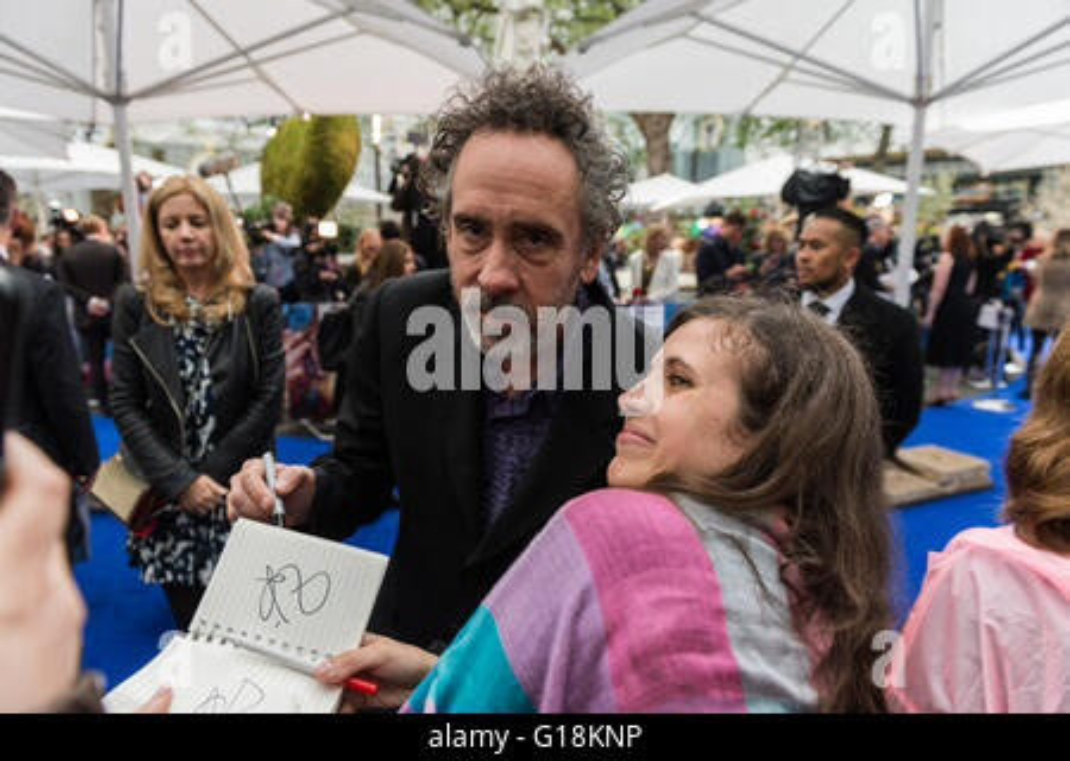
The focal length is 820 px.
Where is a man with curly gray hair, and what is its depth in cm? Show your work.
Pixel: (448, 429)
Edge pixels: (386, 633), (562, 77)
Size in pixels = sqrt((562 - 386)^2 + (633 - 77)^2) = 583 px
Real size: about 75.9 cm
Distance from the camera = focal length * real size / size in pixels = 820 * 75.9 / 583 = 106.8 cm
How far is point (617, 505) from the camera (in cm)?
73.1
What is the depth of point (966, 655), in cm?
91.7
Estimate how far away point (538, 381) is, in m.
1.081
